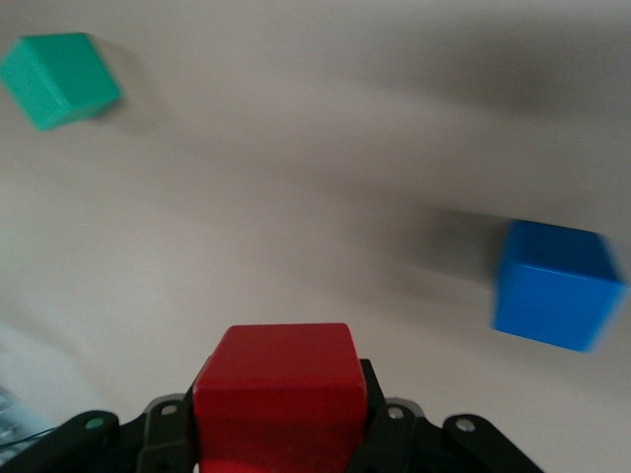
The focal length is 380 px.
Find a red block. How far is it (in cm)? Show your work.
Pixel: (281, 401)
Opposite edges: (193, 398), (366, 398)
Size in pixels = 366 - 193 = 173 px
Actual size ≈ 5.1 cm
Distance from the camera = focal length · actual size / size in pixels = 380 · 5.1 / 173 = 11.2 cm
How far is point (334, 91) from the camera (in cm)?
23.4
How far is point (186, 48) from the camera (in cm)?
25.7
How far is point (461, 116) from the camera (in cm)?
21.4
